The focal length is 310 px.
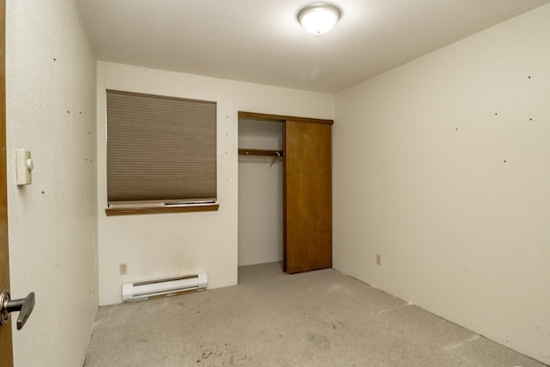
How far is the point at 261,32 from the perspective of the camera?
244 cm

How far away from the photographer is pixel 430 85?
2.80 metres

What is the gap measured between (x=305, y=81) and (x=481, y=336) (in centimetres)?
307

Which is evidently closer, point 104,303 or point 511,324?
point 511,324

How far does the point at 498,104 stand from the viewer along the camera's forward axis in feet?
7.42

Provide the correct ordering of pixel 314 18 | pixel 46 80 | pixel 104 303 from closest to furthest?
pixel 46 80 < pixel 314 18 < pixel 104 303

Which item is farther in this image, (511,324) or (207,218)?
(207,218)

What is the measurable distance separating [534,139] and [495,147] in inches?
10.0

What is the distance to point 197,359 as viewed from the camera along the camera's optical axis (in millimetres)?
2160

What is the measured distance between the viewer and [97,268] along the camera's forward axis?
3.05 metres

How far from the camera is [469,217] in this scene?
2.48m

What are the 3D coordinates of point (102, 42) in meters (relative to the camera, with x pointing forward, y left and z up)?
(2.68, 1.46, 1.20)

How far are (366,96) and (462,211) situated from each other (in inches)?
69.6

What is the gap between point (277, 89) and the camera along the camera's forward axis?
3.93m

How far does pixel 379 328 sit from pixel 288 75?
2.72m

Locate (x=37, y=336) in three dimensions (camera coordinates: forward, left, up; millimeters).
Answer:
(1151, 858, -553)

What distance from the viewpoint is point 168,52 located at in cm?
286

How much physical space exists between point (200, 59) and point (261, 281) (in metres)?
2.58

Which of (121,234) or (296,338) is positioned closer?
(296,338)

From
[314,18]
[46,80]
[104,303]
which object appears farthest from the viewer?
[104,303]

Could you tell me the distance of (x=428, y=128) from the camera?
2824mm

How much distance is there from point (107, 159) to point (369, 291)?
307 cm

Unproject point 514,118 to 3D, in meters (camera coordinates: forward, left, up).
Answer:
(2.16, -1.76, 0.48)
